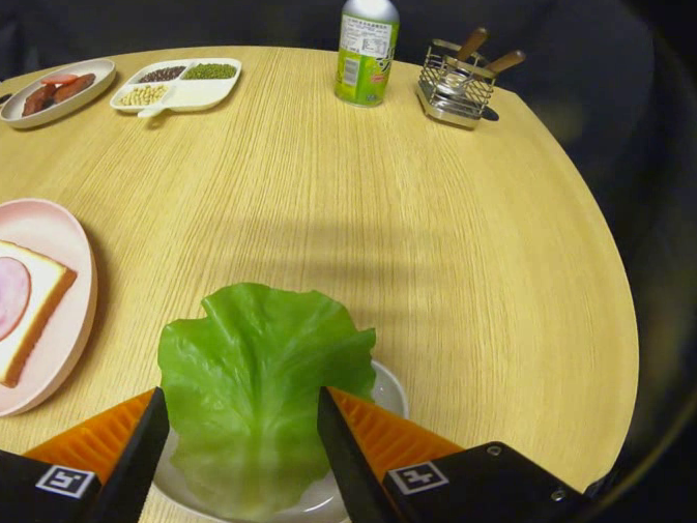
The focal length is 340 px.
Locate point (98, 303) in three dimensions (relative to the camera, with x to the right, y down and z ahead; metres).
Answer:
(-0.172, 0.036, 0.190)

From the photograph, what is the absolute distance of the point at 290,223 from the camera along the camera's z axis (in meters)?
0.256

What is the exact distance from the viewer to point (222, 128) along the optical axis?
1.001ft

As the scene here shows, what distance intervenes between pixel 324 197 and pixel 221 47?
1.461 ft

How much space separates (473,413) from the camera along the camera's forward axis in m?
0.201

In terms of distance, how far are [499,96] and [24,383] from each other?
721 millimetres

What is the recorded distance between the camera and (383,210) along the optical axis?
0.911 ft

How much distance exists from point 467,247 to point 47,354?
1.082 ft

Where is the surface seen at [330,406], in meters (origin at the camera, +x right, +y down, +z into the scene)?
(-0.003, 0.065, 0.124)

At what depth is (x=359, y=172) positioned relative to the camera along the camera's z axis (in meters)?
0.298

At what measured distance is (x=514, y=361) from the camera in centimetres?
22.8

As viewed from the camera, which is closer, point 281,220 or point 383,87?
point 281,220

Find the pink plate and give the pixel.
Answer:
(58, 359)

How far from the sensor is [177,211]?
245 mm

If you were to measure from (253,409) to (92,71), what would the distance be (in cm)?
61.0

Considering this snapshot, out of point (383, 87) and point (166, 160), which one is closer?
point (166, 160)

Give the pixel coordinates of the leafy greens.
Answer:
[255, 380]

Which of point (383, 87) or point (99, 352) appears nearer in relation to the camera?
point (99, 352)

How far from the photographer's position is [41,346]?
0.152 metres
